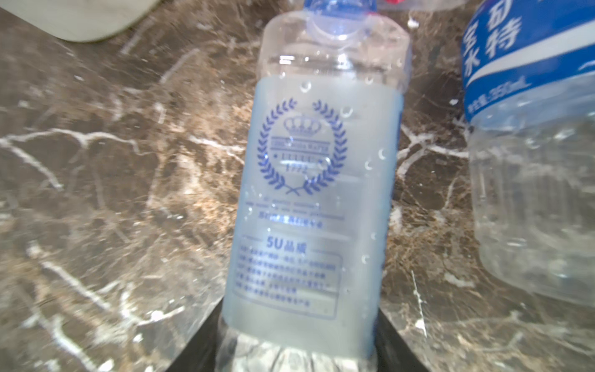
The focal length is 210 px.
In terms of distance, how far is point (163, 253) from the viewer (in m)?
0.161

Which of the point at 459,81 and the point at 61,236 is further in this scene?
the point at 61,236

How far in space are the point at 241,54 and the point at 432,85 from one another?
138 millimetres

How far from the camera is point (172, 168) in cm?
16.6

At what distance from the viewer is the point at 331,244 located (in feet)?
0.198

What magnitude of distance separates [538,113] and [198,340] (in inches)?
5.76

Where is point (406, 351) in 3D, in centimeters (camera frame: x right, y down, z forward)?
(3.2, 4.5, 6.2)

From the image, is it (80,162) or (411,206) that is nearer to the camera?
(411,206)

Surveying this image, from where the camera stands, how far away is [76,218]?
180mm

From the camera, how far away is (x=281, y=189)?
63 millimetres

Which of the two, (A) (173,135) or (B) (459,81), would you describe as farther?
(A) (173,135)

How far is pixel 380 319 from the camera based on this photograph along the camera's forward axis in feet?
0.242

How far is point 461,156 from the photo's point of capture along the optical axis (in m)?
0.127

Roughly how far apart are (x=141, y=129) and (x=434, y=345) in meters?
0.253

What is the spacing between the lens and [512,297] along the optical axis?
0.117 m

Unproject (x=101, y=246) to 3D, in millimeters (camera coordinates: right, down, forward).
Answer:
(-162, 47, 173)

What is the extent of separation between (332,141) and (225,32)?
16.2cm
